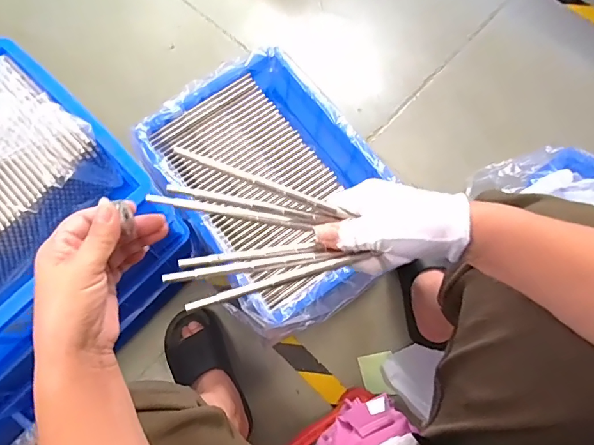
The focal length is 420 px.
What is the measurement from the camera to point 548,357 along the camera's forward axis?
0.41 m

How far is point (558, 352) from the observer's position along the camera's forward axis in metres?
0.40

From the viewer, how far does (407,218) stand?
0.35 meters

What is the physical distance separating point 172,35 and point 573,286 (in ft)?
3.14

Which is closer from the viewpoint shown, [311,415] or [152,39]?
[311,415]

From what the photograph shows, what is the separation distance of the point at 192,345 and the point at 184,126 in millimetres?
385

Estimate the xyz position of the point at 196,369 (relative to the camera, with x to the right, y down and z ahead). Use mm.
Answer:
(-173, 253, 710)

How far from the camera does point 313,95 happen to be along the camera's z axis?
73.6cm

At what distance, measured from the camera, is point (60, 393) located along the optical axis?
273 mm

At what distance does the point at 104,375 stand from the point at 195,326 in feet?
1.53

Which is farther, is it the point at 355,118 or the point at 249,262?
the point at 355,118

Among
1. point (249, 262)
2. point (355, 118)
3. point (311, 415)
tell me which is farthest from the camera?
point (355, 118)

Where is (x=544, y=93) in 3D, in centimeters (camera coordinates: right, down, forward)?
(58.2, -30.7, 107.6)

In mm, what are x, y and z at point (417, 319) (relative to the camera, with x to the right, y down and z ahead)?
(210, 172, 772)

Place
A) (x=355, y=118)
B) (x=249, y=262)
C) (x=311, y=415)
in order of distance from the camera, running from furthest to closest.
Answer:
(x=355, y=118), (x=311, y=415), (x=249, y=262)

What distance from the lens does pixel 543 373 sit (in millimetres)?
406

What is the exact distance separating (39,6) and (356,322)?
1.05 metres

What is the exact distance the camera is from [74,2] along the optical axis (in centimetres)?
100.0

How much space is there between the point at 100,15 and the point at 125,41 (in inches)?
4.06

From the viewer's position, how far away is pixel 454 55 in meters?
1.01

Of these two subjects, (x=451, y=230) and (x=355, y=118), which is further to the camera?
(x=355, y=118)

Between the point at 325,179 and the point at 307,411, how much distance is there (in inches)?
16.83

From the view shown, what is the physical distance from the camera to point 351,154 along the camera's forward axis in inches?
28.82
